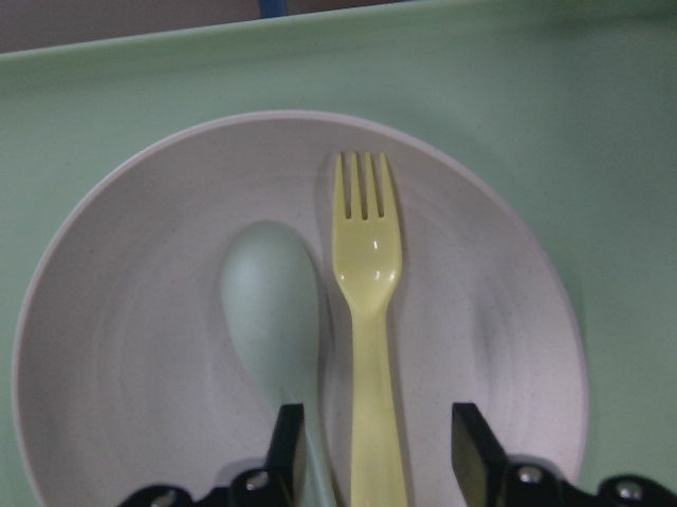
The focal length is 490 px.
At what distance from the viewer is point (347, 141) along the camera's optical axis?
16.7 centimetres

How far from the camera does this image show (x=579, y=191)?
18.4 centimetres

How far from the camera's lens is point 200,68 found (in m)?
0.19

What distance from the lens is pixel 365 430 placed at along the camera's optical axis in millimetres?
184

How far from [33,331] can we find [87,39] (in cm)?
11.3

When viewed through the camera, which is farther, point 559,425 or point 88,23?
point 88,23

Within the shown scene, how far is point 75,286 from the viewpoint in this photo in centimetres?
17.8

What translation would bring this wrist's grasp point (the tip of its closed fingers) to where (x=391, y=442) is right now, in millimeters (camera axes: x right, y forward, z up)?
(7, 23, -12)

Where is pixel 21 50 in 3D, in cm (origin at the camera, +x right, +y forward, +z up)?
(-12.5, 19.2, 8.1)

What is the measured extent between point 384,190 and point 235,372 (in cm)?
9.1

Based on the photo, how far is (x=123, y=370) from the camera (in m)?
0.19

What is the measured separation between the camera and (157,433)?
0.20 m

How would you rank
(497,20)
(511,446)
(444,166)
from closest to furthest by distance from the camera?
(511,446) → (444,166) → (497,20)

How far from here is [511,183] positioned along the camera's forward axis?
7.28 inches

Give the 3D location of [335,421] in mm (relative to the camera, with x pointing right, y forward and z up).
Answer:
(-2, 194, -66)

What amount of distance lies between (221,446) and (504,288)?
12.6 centimetres

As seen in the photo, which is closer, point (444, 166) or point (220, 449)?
point (444, 166)

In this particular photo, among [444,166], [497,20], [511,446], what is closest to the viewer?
[511,446]

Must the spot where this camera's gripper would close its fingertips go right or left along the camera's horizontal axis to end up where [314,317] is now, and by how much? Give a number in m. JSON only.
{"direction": "left", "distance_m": 0.022}

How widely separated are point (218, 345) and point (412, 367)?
76 mm

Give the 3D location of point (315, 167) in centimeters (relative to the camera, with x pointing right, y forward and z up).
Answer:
(-0.9, 17.6, 3.2)

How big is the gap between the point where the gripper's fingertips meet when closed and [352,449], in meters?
0.03

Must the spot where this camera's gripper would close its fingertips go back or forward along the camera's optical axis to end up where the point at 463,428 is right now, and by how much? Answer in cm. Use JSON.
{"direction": "back", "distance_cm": 2.2}

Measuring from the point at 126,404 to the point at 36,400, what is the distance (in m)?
0.03

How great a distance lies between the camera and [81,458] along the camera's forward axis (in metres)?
0.19

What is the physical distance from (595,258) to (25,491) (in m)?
0.25

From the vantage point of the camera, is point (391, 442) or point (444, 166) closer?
point (444, 166)
